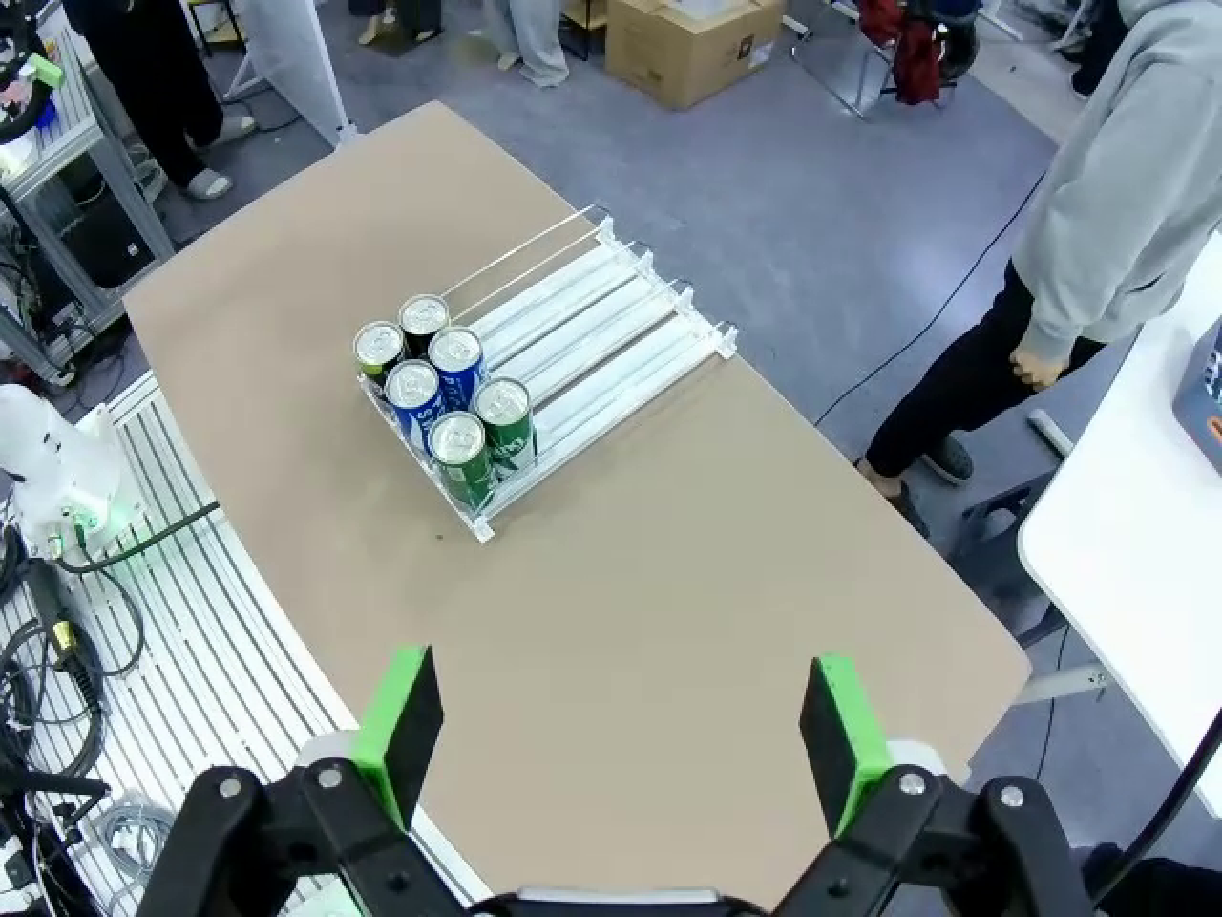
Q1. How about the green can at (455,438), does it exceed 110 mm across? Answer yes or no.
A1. No.

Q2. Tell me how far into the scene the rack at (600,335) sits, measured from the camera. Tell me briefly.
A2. Somewhere near 810 mm.

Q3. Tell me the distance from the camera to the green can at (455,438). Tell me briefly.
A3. I'd say 603 mm.

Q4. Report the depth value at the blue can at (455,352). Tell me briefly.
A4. I'd estimate 634 mm.

